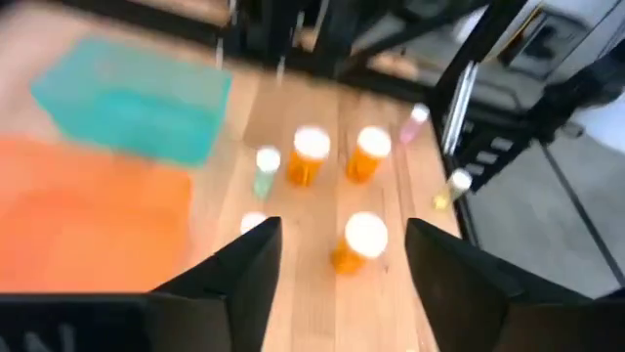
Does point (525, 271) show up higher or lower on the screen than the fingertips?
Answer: Point (525, 271) is lower in the image.
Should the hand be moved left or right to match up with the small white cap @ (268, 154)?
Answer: To grasp the small white cap @ (268, 154), the jaws have to slide left.
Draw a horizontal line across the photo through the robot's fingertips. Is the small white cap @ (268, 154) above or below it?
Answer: In the photo, the small white cap @ (268, 154) is above the robot's fingertips.
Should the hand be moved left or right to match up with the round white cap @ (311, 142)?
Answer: To grasp the round white cap @ (311, 142), the jaws have to slide left.
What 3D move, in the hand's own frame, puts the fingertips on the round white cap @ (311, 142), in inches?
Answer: The fingertips will meet the round white cap @ (311, 142) after a gripper-frame move of 0.6 inches to the left, 1.4 inches down and 11.2 inches forward.
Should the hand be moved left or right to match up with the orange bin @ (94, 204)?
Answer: To grasp the orange bin, the jaws have to slide left.
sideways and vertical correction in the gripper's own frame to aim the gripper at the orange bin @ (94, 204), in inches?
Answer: To center the orange bin @ (94, 204) on the tool axis, the gripper moves 9.7 inches to the left and 3.3 inches down.
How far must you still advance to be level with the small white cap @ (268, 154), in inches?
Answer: Looking down the gripper's axis, the fingertips are behind the small white cap @ (268, 154) by 10.0 inches.
